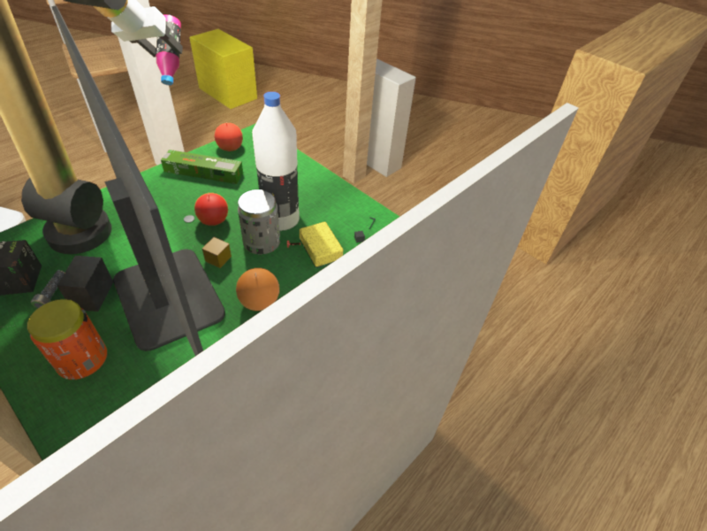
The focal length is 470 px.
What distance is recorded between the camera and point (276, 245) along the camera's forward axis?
1.050 metres

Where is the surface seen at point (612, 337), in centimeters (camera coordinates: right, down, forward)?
(110.7, 30.7, 201.8)

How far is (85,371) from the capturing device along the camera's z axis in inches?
31.90

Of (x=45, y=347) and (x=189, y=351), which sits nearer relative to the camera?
(x=45, y=347)

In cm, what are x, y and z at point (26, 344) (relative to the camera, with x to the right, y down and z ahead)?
(-59.5, 14.4, 86.2)

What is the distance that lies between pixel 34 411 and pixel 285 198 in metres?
0.600

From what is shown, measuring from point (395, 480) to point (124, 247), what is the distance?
3.679 ft

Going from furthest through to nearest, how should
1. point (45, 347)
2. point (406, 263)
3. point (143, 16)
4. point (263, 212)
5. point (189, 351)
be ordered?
1. point (143, 16)
2. point (263, 212)
3. point (189, 351)
4. point (45, 347)
5. point (406, 263)

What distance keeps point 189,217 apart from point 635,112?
1716 millimetres

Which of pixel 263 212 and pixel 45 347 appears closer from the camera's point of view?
pixel 45 347

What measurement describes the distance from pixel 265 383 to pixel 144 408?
5.28 inches

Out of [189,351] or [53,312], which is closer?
[53,312]

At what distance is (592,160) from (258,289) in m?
1.563

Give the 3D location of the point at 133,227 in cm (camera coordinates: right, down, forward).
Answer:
(-35.8, -6.3, 77.1)

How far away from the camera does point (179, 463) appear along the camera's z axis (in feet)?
1.453

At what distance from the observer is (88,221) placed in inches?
39.17

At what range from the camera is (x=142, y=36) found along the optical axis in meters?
1.131

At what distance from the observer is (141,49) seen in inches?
83.88

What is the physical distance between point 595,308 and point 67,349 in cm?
206.1

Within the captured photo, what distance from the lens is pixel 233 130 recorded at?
4.145 ft

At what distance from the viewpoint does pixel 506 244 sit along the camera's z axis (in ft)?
2.924

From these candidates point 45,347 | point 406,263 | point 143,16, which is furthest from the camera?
point 143,16

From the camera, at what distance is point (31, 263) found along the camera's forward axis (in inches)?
37.25
